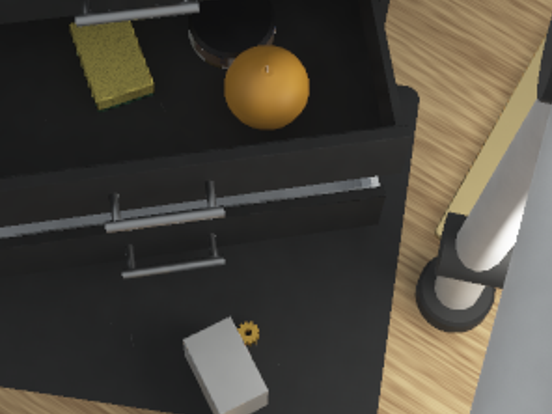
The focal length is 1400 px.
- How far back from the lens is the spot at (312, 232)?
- 1.56 m.
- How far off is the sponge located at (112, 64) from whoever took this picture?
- The depth is 1.35 m.
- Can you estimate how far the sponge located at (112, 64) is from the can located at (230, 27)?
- Best guess: 0.12 m.
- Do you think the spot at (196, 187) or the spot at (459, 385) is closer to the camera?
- Closer: the spot at (196, 187)
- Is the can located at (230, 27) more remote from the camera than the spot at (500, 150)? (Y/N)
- N
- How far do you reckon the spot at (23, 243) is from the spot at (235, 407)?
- Straight line: 0.27 m.
